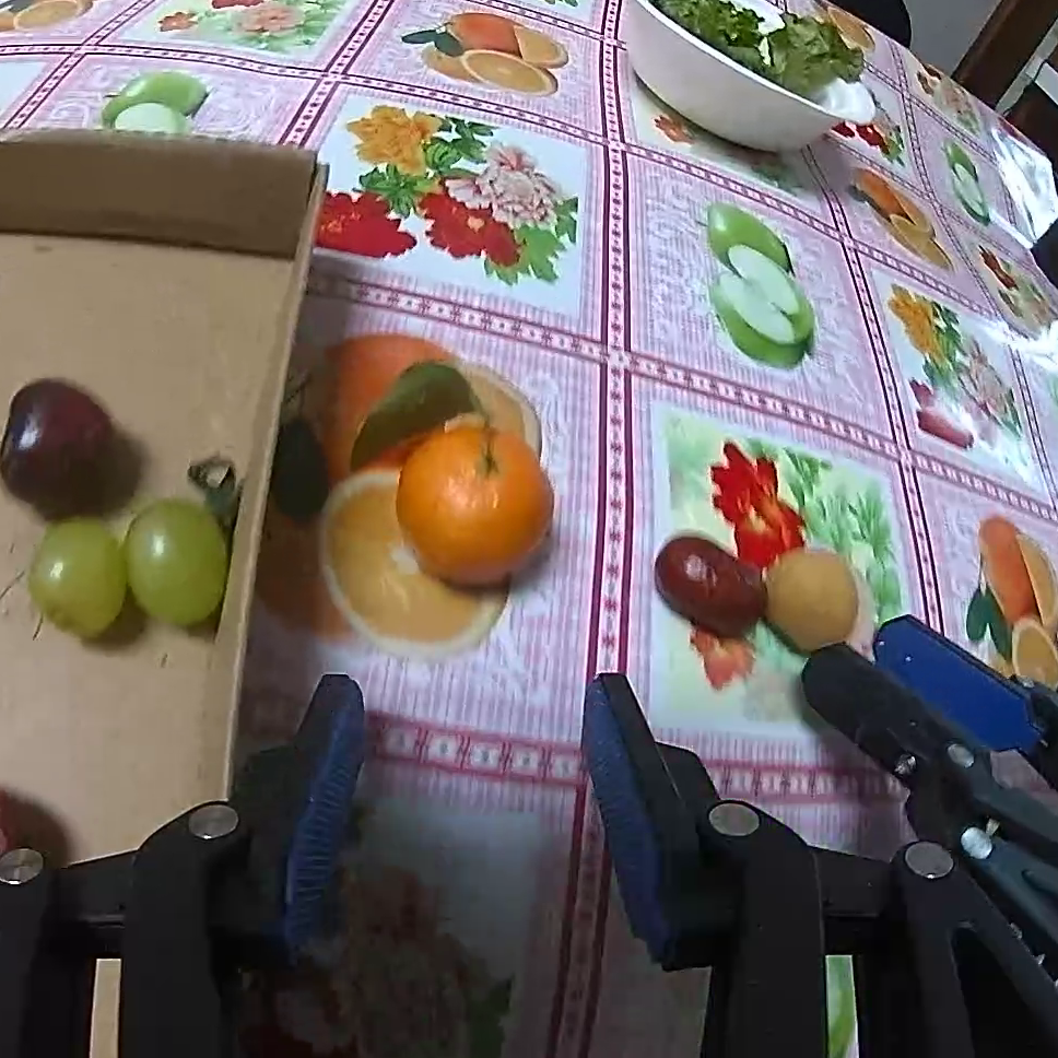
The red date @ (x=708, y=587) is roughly 1.9 cm across.
